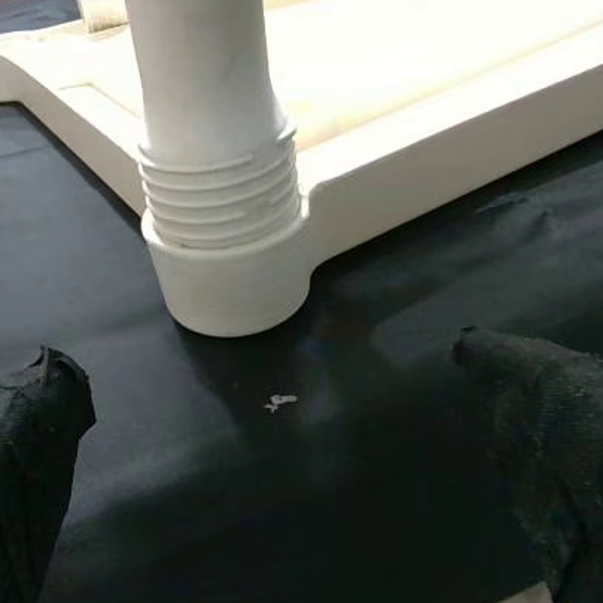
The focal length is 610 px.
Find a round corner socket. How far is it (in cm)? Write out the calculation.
Location: (240, 291)
Endpoints: (158, 276), (311, 266)
Span in the image = √((311 - 158)² + (276 - 266)²) = 153 px
Actual span ≈ 4.8 cm
Distance from the camera = focal length · actual span / span in the image = 610 · 4.8 / 153 = 19.1 cm
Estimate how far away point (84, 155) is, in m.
0.320
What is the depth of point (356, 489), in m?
0.164
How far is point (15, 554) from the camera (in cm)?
7.5
